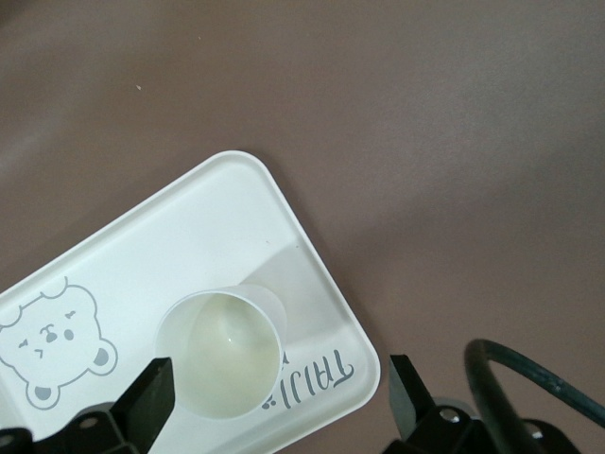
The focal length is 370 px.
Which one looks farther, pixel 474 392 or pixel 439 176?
pixel 439 176

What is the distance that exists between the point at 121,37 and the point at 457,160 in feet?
0.953

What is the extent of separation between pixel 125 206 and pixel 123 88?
9.9 cm

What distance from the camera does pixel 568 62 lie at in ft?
0.872

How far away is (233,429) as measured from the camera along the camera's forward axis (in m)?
0.294

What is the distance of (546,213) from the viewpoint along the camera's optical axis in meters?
0.269

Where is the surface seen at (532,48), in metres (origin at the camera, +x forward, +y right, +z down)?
(0.268, 0.169, -0.133)

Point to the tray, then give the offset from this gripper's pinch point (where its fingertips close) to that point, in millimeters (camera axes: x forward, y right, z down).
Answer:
(190, 237), offset (131, -81, -52)

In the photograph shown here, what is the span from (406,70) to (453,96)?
41 mm

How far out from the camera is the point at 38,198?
31.2 cm

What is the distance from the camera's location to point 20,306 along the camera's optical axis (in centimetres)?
31.2

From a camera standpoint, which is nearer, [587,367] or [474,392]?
[474,392]

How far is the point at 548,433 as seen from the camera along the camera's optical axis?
93mm

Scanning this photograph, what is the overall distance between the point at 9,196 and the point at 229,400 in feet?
0.868

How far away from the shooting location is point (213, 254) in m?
0.294

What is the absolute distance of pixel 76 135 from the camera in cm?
30.8

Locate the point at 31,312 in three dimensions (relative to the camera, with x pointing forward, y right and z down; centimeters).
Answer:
(31.1, -23.5, 7.2)

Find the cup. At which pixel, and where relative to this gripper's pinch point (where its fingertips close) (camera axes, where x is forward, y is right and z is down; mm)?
(222, 353), offset (109, -51, 33)

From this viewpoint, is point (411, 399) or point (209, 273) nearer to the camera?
point (411, 399)
